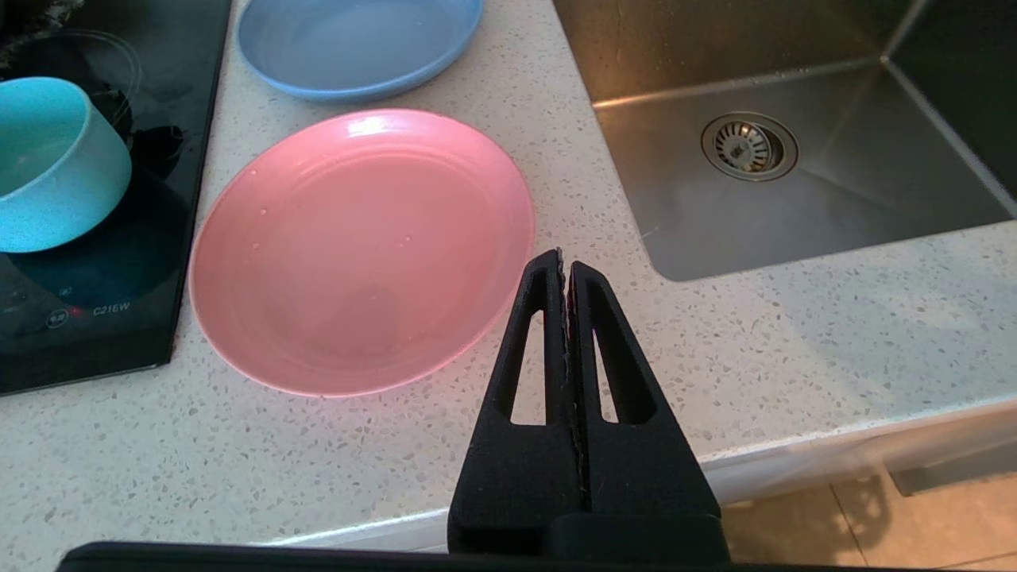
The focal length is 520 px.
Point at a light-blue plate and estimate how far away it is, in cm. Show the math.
Position in the image: (358, 40)
Edges: (240, 51), (464, 51)
Apparent size = 464 − 240 = 224 px
Actual size ≈ 16.5 cm
Distance from the camera = focal length × actual size ÷ apparent size = 520 × 16.5 ÷ 224 = 38.3 cm
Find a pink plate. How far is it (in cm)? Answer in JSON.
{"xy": [362, 250], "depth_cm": 31.3}
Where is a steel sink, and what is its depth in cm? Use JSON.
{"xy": [835, 214], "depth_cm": 56.6}
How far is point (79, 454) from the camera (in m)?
0.259
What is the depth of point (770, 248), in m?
0.545
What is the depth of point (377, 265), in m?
0.308
